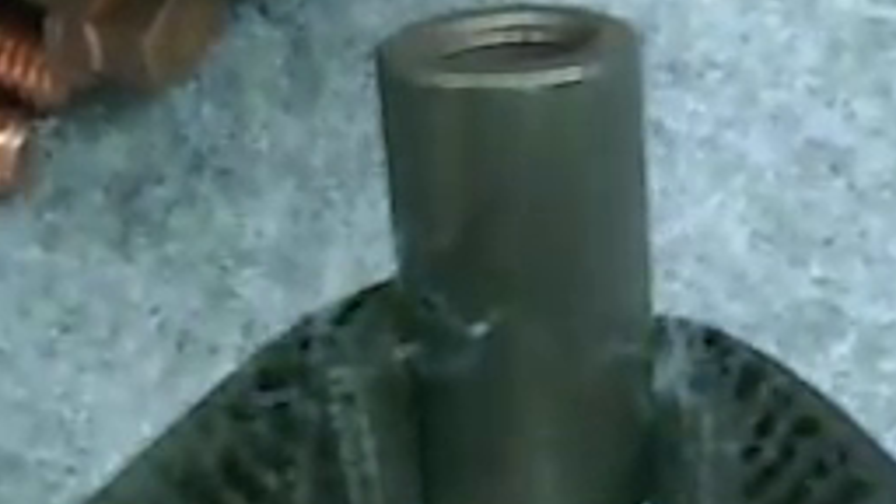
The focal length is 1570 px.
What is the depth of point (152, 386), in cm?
15.7
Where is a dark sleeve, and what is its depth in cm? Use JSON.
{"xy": [509, 204], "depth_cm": 9.7}
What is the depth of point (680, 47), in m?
0.154
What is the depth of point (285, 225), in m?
0.156
